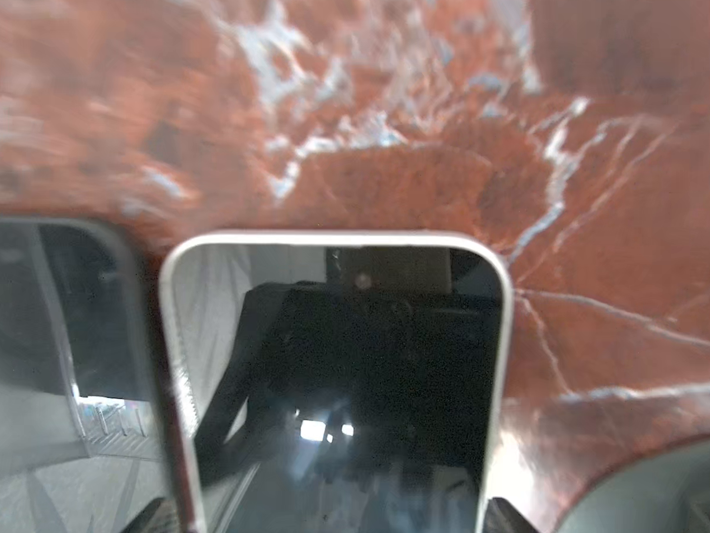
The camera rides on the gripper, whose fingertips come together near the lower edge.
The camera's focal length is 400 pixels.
From the wrist camera view, is the black phone located at (12, 373) on the gripper's left side?
Yep
i need the depth for the black phone located at (12, 373)
Tell me briefly.
0.096 meters, roughly.
What's the image-vertical offset of the black phone located at (12, 373) from the gripper's line in the wrist camera? Tell me briefly.
You need 0.029 meters up.
